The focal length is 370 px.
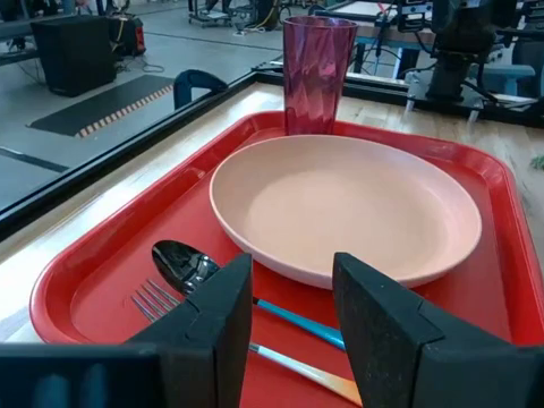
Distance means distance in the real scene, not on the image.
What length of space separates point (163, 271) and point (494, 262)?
287mm

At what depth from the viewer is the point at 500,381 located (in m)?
0.043

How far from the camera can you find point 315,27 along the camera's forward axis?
40.0 centimetres

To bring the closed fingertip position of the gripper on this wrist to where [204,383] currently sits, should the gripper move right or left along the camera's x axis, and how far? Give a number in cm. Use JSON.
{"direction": "left", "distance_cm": 1.7}

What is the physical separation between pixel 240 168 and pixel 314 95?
0.139 metres

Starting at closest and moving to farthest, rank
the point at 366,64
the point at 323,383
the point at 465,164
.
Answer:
the point at 323,383
the point at 465,164
the point at 366,64

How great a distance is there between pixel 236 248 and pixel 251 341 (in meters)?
0.101

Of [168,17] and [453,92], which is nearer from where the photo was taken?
[453,92]

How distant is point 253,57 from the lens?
14.351ft

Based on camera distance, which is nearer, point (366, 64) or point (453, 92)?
point (453, 92)

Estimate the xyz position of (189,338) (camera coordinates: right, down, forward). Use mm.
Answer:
(-13, 22, 59)

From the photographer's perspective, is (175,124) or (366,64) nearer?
(175,124)

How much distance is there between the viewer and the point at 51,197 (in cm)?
36.7

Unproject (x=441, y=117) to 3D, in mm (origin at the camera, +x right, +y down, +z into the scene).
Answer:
(295, -151, 645)

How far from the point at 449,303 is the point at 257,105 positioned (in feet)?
1.530

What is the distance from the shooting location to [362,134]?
1.743 feet

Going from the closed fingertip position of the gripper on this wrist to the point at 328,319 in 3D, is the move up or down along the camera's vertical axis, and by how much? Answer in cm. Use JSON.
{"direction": "down", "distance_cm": 6.5}

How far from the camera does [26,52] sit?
304.7 cm

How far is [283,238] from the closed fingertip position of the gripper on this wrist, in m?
0.227

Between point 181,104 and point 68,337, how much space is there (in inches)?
20.08

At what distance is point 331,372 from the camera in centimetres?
23.5

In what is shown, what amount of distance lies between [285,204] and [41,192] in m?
0.248

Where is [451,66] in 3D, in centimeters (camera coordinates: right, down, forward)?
(30.6, -23.5, 63.1)

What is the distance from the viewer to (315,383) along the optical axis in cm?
22.8

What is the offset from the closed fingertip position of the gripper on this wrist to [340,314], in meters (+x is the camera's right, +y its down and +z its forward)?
(0.010, 0.009, -0.012)

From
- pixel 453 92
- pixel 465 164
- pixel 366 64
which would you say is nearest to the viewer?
pixel 465 164

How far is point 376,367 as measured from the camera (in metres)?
0.076
